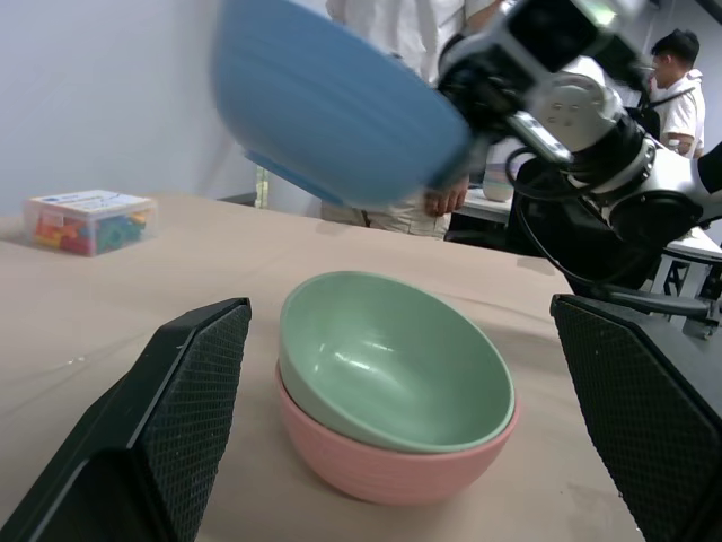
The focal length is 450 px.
(1) How far is it from the pink bowl at 384,469 over to the spot at pixel 288,401? Reply in plain English.
Solution: I'd say 5.4 centimetres.
(2) How far away does the pink bowl at 384,469 sit from the point where this was shot? Reply in plain English.
Solution: Roughly 18.6 centimetres from the viewpoint.
(3) I'm trying to figure out if the spot at pixel 352,369 or the spot at pixel 288,401 is closer to the camera. Which? Reply in plain English.
Solution: The spot at pixel 288,401 is nearer.
(4) what is distance of the spot at pixel 605,403 to the camera
Reply in plain English.
Solution: Somewhere near 8.1 centimetres.
(5) how far is it the spot at pixel 482,379 to the spot at pixel 308,93
Reply in plain English.
Solution: Close to 18.3 centimetres.
(6) Checking: how far is the spot at pixel 482,379 from my camera right now? Reply in plain English.
Solution: Roughly 26.2 centimetres from the viewpoint.
